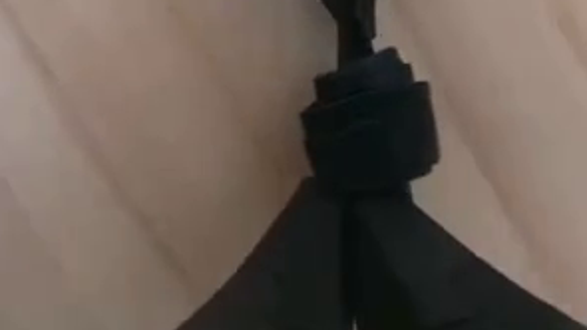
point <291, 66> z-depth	11 cm
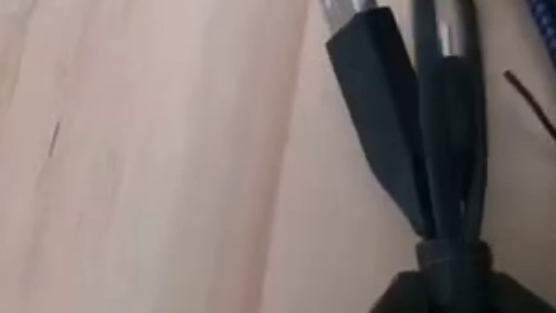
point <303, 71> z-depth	12 cm
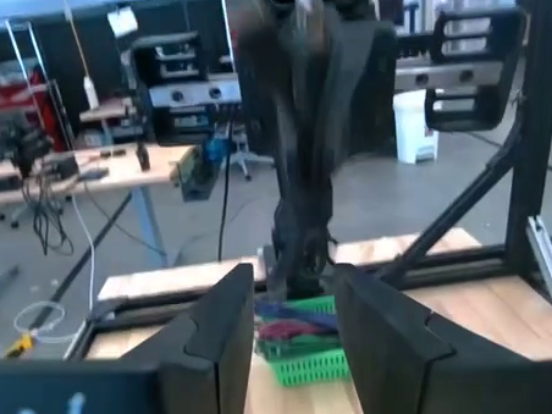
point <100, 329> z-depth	65 cm
